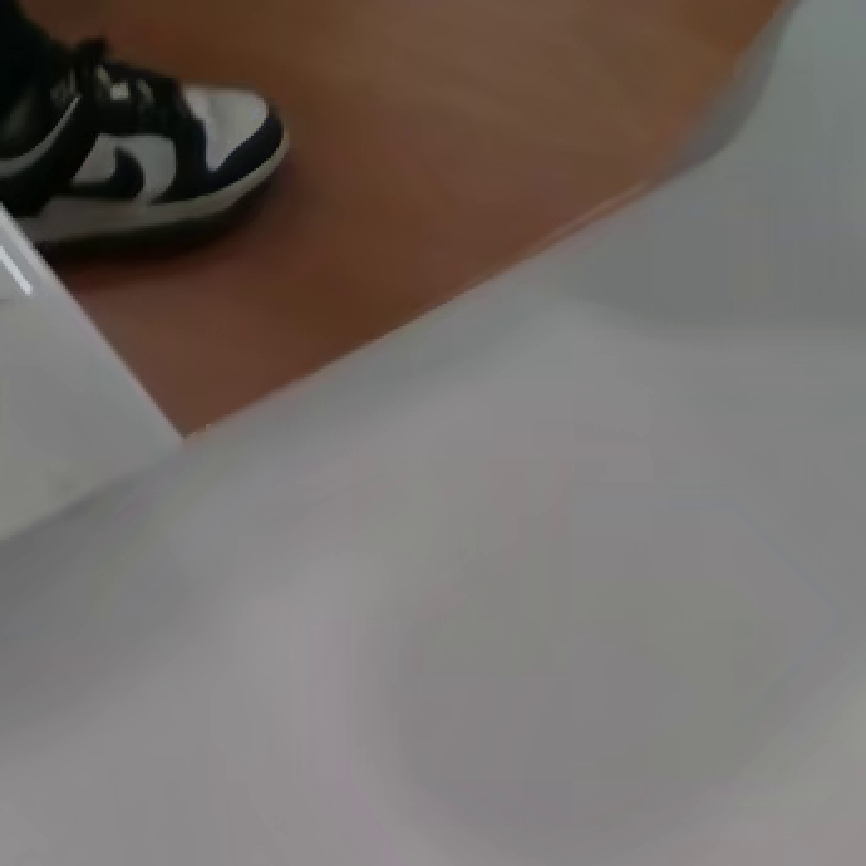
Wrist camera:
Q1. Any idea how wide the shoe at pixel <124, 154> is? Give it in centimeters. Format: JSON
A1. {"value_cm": 12.3}

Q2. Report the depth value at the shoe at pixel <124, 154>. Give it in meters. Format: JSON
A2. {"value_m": 1.072}

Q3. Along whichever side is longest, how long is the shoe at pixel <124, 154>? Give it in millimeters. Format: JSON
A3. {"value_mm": 187}

